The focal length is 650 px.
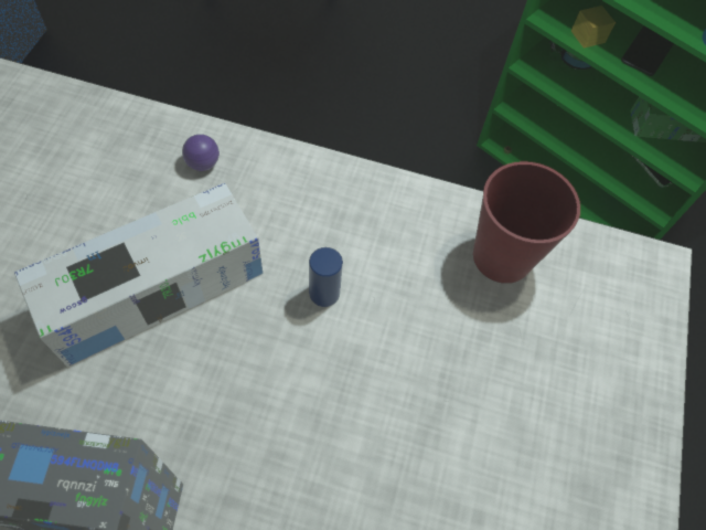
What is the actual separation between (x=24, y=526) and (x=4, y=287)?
28.4cm

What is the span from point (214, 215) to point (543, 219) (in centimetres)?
32.6

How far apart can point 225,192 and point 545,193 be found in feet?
1.024

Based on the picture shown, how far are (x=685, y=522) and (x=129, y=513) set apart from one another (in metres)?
1.288

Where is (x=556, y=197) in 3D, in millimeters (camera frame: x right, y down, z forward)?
(197, -66, 628)

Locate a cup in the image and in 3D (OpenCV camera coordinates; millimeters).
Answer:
(524, 213), at (177, -53, 670)

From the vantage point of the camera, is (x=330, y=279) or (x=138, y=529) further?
(x=330, y=279)

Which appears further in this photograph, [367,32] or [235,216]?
[367,32]

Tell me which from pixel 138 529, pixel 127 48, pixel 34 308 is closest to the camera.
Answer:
pixel 138 529

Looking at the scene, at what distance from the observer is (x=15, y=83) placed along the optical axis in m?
0.767

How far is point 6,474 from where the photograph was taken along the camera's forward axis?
406 millimetres

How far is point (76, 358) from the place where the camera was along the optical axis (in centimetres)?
60.1

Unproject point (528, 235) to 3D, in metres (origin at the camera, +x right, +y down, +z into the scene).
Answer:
(0.186, -0.031, 0.684)

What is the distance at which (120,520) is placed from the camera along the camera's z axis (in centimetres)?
40.0

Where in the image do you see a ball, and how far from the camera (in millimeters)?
(200, 152), 690 millimeters

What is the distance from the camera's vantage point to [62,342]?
0.567 m

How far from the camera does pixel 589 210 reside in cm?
168.2

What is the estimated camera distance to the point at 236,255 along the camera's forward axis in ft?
1.989

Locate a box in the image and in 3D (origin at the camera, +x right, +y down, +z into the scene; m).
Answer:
(140, 274), at (-0.189, 0.008, 0.576)

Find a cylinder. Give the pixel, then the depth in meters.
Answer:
(324, 276), 0.592 meters

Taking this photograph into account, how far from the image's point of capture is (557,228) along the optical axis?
632 mm
